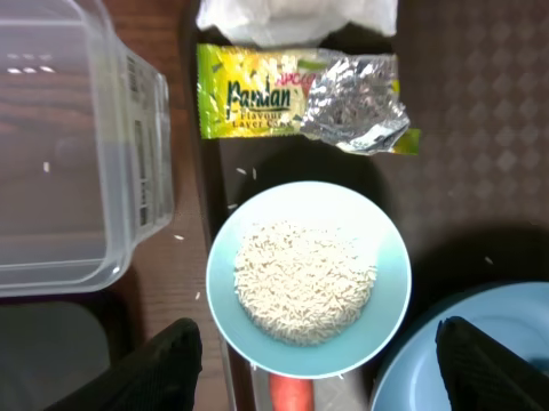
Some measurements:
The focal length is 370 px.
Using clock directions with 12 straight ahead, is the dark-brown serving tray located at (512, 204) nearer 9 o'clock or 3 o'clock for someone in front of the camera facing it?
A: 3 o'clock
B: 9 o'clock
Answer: B: 9 o'clock
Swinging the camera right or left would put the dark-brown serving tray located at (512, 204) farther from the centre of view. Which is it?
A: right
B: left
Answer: B: left
